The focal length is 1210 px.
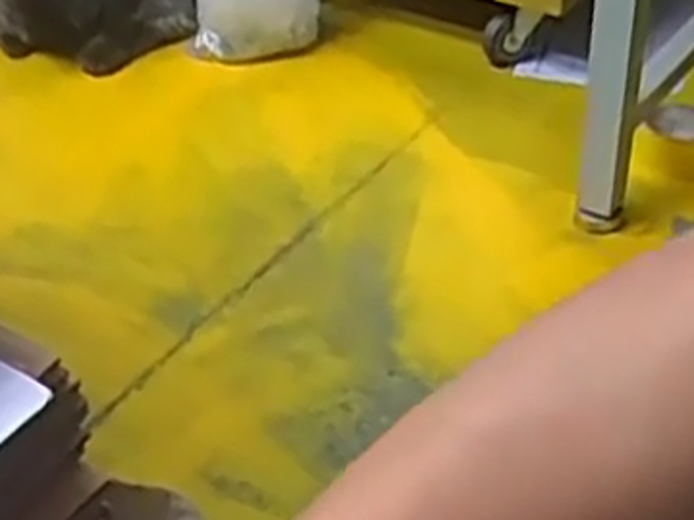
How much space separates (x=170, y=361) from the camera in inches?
45.20

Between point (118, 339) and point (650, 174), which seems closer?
point (118, 339)

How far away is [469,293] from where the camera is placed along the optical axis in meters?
1.195

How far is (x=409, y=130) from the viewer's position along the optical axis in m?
1.484

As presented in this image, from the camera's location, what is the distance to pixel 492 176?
1.337m

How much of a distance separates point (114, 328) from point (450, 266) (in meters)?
0.337

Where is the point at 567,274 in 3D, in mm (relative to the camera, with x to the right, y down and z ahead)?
(221, 15, 1228)

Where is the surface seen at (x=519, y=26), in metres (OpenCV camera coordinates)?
(0.207, -0.282, 1.489)

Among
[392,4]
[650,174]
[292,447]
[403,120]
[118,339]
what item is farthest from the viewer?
[392,4]

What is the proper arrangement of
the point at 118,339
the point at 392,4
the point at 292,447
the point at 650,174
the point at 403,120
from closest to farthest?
1. the point at 292,447
2. the point at 118,339
3. the point at 650,174
4. the point at 403,120
5. the point at 392,4

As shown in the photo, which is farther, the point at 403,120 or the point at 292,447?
the point at 403,120

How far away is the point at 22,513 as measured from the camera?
609 millimetres

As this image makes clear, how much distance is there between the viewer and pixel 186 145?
140.2cm

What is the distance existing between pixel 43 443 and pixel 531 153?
888 millimetres

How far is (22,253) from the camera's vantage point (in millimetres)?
1273

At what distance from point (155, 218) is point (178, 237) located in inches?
1.36

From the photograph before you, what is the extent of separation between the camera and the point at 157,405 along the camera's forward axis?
110.0 cm

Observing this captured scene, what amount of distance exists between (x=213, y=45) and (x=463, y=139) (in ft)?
1.228

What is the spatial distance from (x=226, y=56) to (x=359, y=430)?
0.673 m

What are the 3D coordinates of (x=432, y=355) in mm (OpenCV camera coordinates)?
(78, 88, 1112)

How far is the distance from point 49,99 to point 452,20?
1.714ft

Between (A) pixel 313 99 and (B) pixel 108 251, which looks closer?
(B) pixel 108 251

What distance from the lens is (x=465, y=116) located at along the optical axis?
1419 mm
